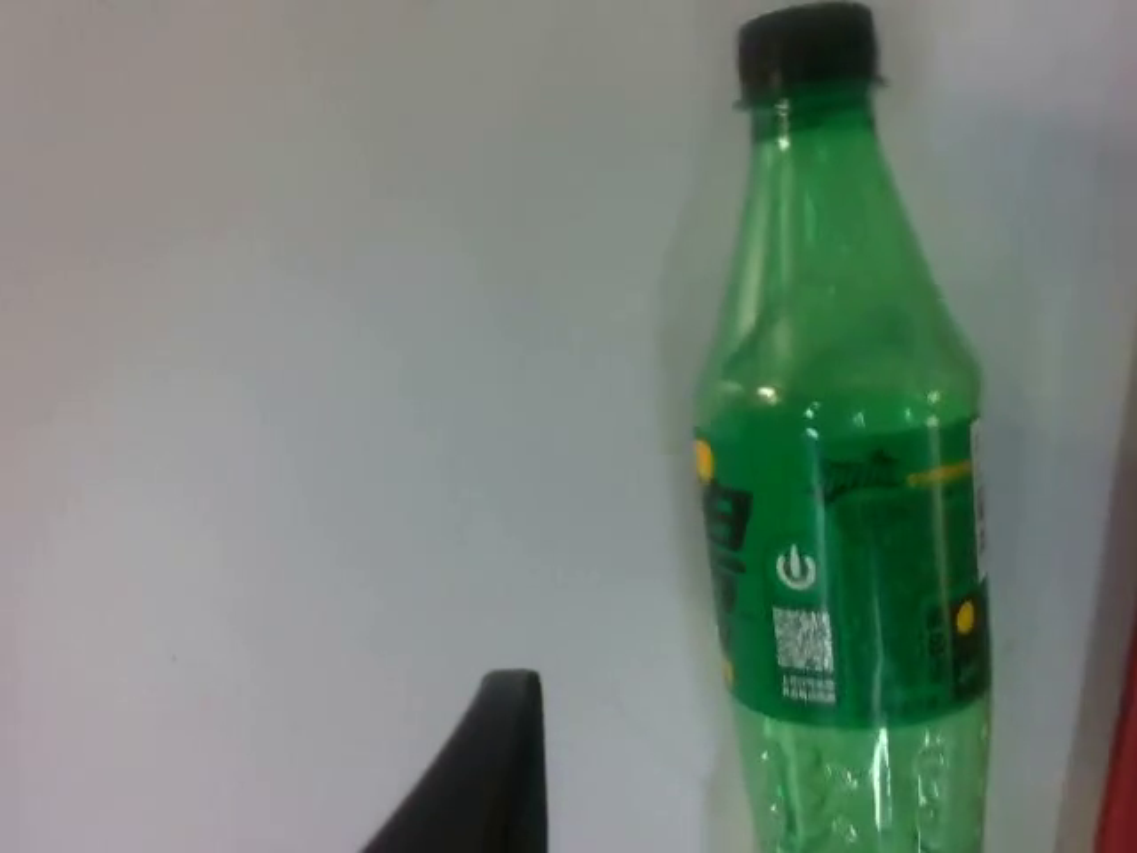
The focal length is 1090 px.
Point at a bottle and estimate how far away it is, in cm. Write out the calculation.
Pixel: (839, 395)
Endpoints: (698, 435), (978, 424)
Span in the image = √((978 - 698)² + (435 - 424)²) = 280 px
True span ≈ 5.9 cm
Depth = focal length · true span / span in the image = 1090 · 5.9 / 280 = 23.0 cm
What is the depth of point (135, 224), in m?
0.268
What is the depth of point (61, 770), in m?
0.287
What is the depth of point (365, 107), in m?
0.266
